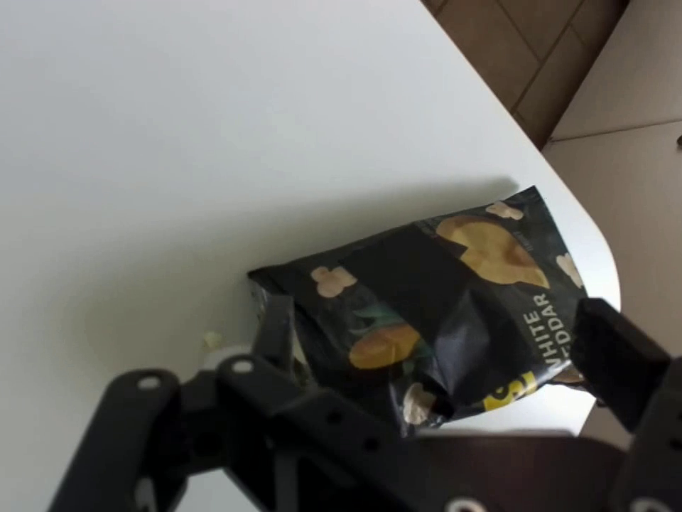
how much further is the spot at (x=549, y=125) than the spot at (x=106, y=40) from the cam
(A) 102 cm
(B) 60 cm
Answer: (A) 102 cm
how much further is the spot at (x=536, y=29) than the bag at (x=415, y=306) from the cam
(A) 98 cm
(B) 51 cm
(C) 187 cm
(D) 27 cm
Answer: (A) 98 cm
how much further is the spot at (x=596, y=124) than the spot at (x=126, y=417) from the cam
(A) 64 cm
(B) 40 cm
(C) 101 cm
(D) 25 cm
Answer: (C) 101 cm
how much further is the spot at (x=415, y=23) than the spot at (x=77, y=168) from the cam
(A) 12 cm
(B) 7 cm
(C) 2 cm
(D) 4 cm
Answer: (B) 7 cm
